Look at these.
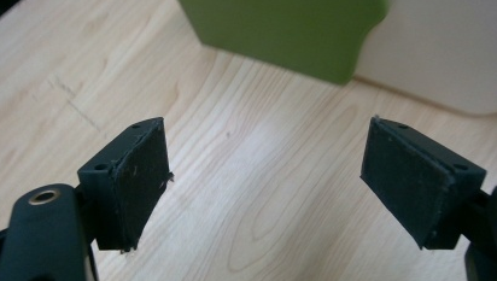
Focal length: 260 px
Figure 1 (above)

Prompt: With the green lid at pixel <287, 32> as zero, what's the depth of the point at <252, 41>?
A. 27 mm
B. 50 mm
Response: A

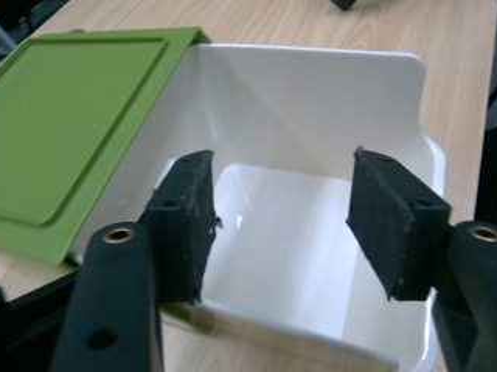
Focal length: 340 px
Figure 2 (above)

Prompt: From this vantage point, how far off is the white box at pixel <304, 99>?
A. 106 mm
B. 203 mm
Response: B

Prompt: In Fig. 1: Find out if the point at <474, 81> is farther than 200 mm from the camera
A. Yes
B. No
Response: B

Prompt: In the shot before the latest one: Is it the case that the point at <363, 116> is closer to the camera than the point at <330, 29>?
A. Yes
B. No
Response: B

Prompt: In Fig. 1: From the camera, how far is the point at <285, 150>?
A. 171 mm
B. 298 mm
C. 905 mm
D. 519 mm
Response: A

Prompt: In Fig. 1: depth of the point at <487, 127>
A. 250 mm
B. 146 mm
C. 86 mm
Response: B

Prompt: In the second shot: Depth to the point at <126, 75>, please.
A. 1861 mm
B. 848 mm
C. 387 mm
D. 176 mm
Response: D

